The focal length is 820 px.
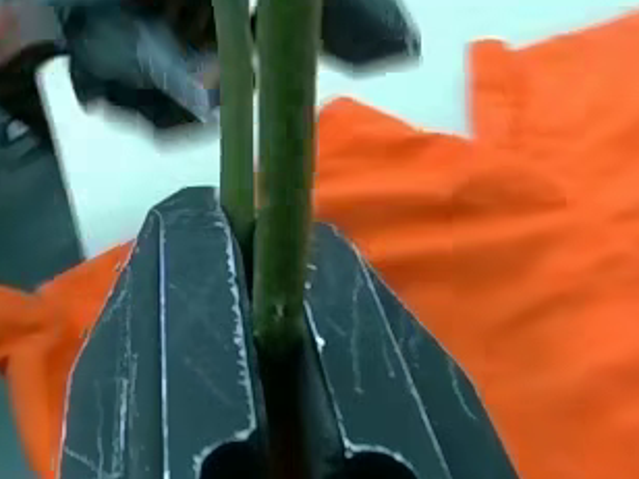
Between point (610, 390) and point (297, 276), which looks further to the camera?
point (610, 390)

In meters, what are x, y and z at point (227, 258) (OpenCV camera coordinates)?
(-0.008, 0.002, 0.075)

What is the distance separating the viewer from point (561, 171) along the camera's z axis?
355 millimetres

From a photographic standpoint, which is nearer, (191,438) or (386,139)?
(191,438)

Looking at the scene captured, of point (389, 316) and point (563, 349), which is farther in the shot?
point (563, 349)

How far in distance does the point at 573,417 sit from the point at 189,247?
0.224 metres

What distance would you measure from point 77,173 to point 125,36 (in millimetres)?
269

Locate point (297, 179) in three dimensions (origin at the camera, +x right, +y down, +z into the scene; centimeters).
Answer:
(-0.2, -0.5, 6.8)

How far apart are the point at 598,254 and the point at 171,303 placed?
0.276 m

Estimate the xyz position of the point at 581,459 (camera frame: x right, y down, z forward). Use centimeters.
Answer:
(7.5, 6.3, 26.2)

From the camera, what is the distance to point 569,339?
0.299m

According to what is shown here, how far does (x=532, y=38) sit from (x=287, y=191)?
16.44 inches

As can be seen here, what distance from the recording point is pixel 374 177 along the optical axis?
380 mm

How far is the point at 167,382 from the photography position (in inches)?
2.46

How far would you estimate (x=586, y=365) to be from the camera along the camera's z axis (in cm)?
28.9

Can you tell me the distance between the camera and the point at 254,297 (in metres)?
0.072

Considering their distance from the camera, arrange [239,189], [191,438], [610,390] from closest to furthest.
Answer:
[191,438] → [239,189] → [610,390]

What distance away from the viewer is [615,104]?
1.239 ft

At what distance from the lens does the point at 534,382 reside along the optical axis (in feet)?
0.947

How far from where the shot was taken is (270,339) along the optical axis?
7.2 centimetres

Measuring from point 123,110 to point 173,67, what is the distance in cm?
2.2

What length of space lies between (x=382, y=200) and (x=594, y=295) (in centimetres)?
9.7

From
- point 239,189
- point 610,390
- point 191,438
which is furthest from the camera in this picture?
point 610,390
